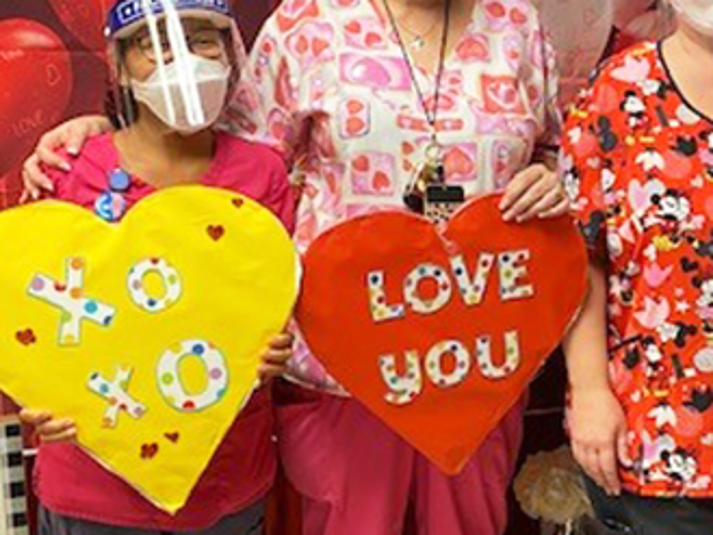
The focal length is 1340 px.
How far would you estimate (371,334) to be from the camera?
1854mm

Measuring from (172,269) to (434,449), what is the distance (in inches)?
17.3

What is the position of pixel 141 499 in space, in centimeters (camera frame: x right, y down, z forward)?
(-29, 32, 188)

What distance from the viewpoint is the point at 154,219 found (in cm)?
181

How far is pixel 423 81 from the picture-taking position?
1881mm

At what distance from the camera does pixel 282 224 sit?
1.88m

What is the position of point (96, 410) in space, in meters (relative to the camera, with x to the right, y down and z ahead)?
(-0.34, 0.19, 1.82)

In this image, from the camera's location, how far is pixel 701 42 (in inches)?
71.5

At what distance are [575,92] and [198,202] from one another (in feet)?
2.78

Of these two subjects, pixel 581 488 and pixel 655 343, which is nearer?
pixel 655 343

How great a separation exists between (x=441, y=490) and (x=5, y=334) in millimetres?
668

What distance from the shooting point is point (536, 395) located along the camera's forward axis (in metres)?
2.43

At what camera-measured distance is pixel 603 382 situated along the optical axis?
1868mm

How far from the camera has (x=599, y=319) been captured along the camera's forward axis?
1.88 m

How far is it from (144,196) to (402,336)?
39cm

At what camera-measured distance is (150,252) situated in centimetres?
182

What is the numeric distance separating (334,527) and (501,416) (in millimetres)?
309

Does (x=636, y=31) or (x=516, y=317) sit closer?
(x=516, y=317)

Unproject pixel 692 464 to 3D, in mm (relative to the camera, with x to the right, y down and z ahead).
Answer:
(455, 269, 1785)

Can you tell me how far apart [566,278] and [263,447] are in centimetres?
50
